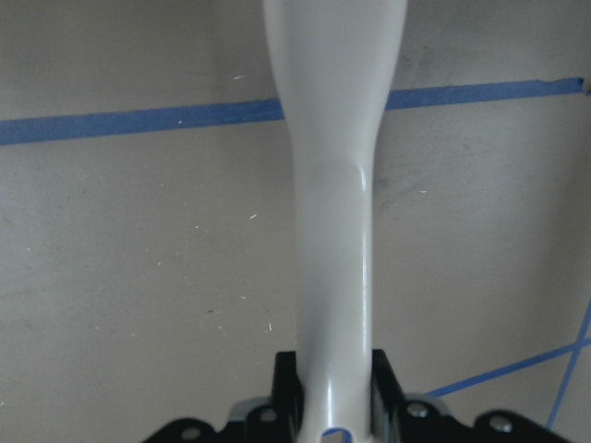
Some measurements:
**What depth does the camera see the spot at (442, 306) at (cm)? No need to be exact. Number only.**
31

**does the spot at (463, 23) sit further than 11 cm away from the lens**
Yes.

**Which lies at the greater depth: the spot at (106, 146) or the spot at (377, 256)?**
spot at (377, 256)

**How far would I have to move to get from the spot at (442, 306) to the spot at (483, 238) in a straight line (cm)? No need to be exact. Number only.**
6

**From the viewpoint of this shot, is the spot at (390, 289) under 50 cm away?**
Yes.

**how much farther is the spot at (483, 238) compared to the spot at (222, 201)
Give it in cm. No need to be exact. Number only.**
8

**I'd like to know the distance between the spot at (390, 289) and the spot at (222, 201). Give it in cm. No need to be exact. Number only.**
13

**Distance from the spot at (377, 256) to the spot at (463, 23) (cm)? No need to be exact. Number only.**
14

